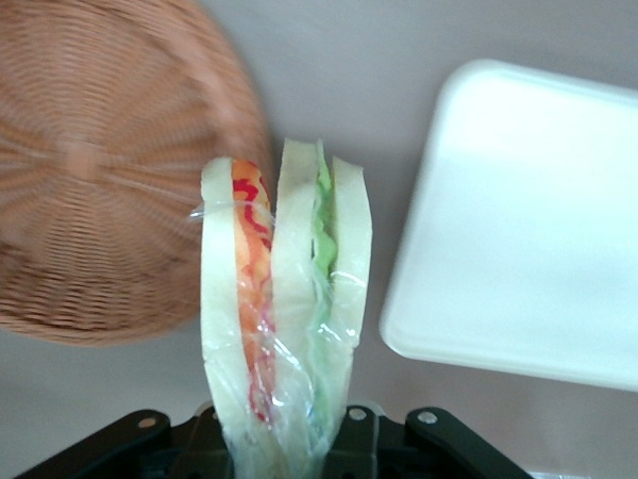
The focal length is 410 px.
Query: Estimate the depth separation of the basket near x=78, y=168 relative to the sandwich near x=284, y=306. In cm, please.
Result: approx. 21.0 cm
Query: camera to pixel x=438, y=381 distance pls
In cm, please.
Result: approx. 42.2 cm
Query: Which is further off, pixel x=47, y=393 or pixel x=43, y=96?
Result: pixel x=47, y=393
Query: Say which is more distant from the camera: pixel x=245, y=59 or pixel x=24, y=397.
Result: pixel x=24, y=397
